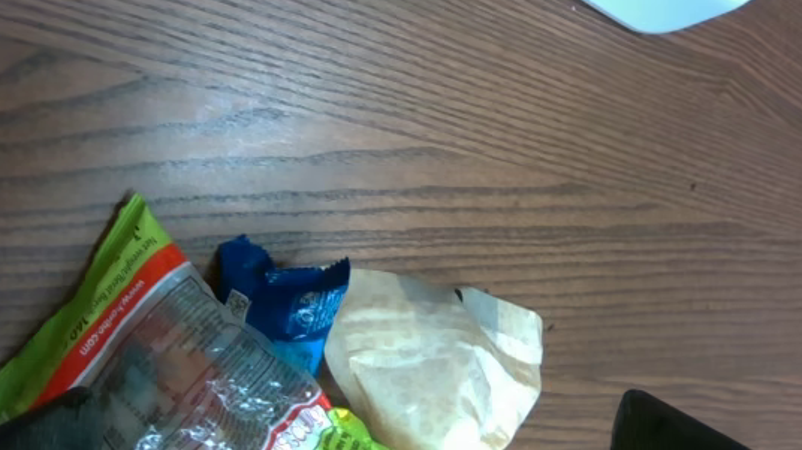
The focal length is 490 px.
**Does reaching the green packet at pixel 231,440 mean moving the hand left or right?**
Left, judging by the image.

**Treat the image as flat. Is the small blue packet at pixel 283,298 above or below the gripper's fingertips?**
The small blue packet at pixel 283,298 appears above the gripper's fingertips in the image.

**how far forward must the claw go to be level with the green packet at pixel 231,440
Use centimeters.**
5 cm.

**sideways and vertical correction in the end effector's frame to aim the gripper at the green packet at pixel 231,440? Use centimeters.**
Shift 4 cm left and 6 cm down.

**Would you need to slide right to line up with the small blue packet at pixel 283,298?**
no

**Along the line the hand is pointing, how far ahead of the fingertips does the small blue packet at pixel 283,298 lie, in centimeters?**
Something like 8 cm.

